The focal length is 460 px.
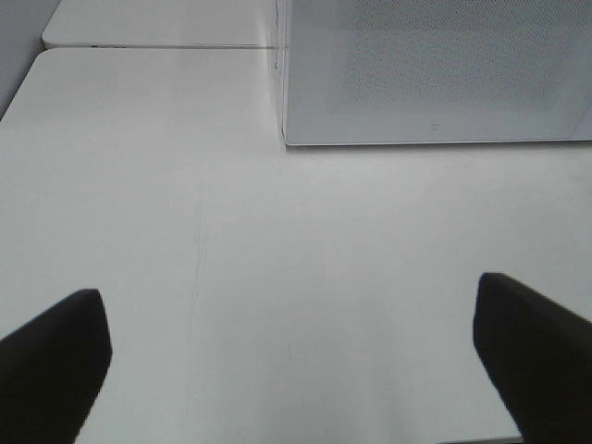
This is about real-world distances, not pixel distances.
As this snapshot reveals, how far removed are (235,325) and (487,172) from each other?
1.096 feet

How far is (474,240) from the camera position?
46.1 cm

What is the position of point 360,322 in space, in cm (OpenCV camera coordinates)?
(5.7, 10.5, 39.7)

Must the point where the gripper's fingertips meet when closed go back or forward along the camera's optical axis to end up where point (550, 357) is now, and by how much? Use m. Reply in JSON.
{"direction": "back", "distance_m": 0.030}

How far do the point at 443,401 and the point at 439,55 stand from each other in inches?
12.50

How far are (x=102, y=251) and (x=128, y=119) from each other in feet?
0.649

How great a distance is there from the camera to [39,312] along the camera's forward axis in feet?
1.285

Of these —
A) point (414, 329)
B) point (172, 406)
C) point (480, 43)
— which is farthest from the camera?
point (480, 43)

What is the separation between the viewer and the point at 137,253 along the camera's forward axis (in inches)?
17.13

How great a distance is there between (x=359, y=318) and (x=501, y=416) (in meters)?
0.128

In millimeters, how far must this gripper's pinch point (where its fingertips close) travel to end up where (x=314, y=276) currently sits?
309

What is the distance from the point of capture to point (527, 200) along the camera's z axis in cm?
50.1

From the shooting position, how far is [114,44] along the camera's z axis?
2.220ft

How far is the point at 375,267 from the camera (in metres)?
0.435

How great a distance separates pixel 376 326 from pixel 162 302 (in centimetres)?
18.7

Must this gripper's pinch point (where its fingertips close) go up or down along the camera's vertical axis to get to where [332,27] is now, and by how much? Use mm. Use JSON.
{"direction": "up", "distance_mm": 192}

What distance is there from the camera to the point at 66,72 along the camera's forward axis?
24.63 inches

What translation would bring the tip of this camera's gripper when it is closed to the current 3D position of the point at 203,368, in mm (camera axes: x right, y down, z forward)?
(-73, 101, 245)

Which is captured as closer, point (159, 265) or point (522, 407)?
point (522, 407)

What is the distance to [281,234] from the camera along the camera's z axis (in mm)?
457

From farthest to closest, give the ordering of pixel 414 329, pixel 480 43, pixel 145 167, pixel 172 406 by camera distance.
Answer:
1. pixel 145 167
2. pixel 480 43
3. pixel 414 329
4. pixel 172 406

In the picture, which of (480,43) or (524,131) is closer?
(480,43)

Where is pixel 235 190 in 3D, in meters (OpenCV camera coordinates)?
(-0.064, -0.013, 0.495)

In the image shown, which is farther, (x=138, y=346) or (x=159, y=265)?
(x=159, y=265)

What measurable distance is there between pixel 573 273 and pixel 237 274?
0.319m

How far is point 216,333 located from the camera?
0.386 metres

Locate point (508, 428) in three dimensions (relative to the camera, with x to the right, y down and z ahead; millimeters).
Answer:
(160, 170, 345)
